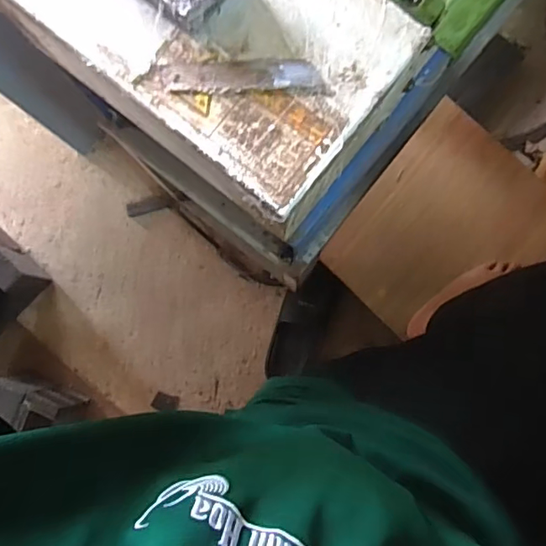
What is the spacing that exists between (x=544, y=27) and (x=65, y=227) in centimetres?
120.6

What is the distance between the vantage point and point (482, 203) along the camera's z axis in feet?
3.344

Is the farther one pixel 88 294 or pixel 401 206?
pixel 88 294

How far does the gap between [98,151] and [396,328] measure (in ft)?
2.566

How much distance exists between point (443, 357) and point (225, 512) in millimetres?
625

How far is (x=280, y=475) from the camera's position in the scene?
245mm

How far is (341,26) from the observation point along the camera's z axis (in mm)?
325

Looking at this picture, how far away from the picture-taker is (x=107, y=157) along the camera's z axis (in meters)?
1.219

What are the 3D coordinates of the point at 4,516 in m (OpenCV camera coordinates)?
(-0.091, 0.082, 0.176)

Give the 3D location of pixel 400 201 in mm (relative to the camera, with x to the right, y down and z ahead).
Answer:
(254, -143, 1043)

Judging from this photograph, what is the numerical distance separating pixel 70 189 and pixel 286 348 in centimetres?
62.7

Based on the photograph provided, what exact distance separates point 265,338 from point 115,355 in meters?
0.343

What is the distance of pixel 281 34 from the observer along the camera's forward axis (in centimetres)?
32.4

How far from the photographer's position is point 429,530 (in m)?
0.281

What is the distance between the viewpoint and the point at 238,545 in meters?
0.209

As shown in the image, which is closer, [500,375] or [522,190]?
[500,375]

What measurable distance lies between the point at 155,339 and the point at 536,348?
0.793 metres

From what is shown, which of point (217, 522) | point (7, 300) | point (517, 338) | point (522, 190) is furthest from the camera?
point (7, 300)

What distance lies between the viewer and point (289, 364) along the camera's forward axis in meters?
1.136

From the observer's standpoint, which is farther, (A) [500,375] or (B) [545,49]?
(B) [545,49]

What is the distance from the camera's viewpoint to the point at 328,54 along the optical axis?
0.323 meters

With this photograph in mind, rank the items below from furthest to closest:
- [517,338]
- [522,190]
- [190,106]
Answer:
1. [522,190]
2. [517,338]
3. [190,106]

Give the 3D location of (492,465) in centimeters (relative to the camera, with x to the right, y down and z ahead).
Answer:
(30.4, 26.7, 72.3)
